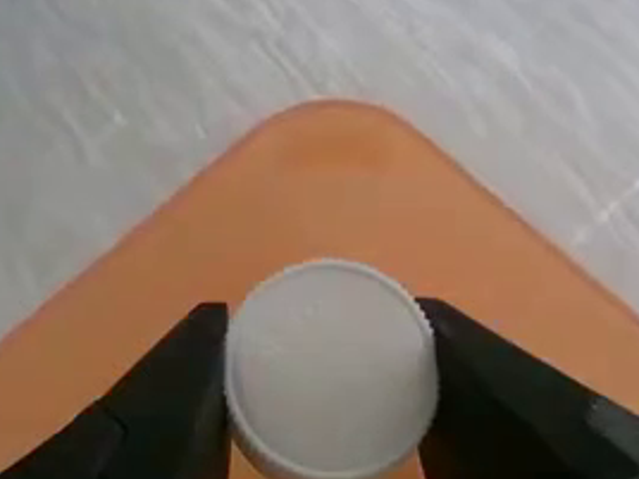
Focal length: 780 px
The surface at [208, 456] and the surface at [203, 22]: how much farther off is the second one? (Unit: cm)
Answer:
14.9
the depth at the surface at [544, 427]? (Unit: cm)
Answer:
7.4
The surface at [151, 15] or the surface at [44, 322], farther from camera?
Answer:
surface at [151, 15]
Is it the surface at [251, 1] or the surface at [349, 353] that's farther from the camera?
Answer:
surface at [251, 1]
distance from the surface at [208, 456] to the surface at [203, 22]? (Unit: cm)
Answer:
17.5
How far off is the surface at [151, 15] from the surface at [544, 427]? (Unit: cm)
Answer:
19.4
Tell me how far it is between the surface at [349, 353] and the surface at [44, 322]. (Unit: cm)
Answer:
12.1
